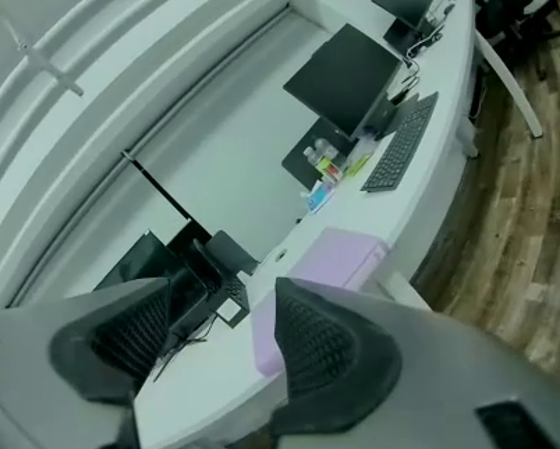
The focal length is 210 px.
Q1. For the folder @ column 335, row 255 and the spot at column 103, row 340, how much farther from the camera is the first? In inches, please. Number only.
A1. 16.7

Q2. How far away does the holder @ column 229, row 290 sit from the point where this was shot? In inches, please. Number only.
A2. 27.4

Q3. The holder @ column 229, row 290 and the folder @ column 335, row 255: distance? In inches, please. Number only.
A3. 15.3

Q4. Say the depth of the spot at column 38, row 165. In inches, please. Number only.
A4. 25.6

Q5. Which object, the spot at column 204, row 10 or the spot at column 238, row 34, has more distance to the camera?
A5. spot at column 238, row 34

